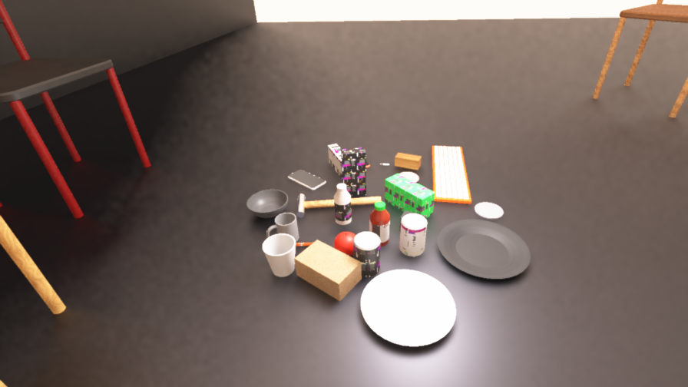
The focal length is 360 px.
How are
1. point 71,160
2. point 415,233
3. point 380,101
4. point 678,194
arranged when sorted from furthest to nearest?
point 380,101 > point 71,160 > point 678,194 > point 415,233

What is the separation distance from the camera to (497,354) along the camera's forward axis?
78.9cm

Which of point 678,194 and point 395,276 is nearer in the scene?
point 395,276

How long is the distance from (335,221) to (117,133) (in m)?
1.480

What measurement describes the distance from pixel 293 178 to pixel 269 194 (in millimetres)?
169

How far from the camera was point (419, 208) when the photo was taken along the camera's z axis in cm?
116.9

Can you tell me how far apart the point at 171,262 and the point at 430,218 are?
834mm

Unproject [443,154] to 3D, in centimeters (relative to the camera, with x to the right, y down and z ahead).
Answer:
(43.4, -16.9, 155.4)

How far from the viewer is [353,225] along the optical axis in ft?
3.909

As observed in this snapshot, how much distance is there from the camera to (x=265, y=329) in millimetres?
867

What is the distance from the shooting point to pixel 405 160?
1482mm

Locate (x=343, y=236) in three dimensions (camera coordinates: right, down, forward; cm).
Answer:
(-0.1, 12.7, 104.0)

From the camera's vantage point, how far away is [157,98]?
95.73 inches

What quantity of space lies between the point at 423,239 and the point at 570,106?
5.130ft

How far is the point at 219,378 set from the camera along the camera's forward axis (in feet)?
2.521

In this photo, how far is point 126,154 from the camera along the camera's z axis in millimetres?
1717

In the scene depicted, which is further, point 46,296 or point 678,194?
point 678,194
